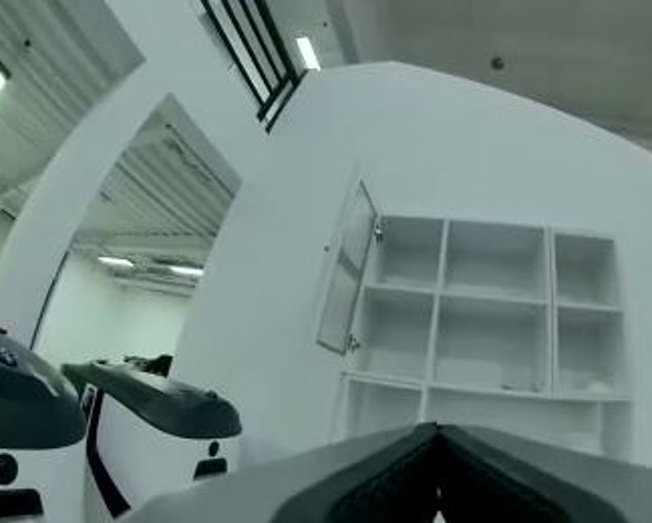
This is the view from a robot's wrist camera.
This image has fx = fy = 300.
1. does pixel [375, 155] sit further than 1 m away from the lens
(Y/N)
Y
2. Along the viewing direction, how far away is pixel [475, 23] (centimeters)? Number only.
331.4
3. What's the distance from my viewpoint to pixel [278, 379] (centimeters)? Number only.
140.7
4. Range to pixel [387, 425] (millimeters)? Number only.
1094
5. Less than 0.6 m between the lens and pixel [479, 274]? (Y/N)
N
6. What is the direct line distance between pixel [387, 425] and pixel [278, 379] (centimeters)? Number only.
55.3
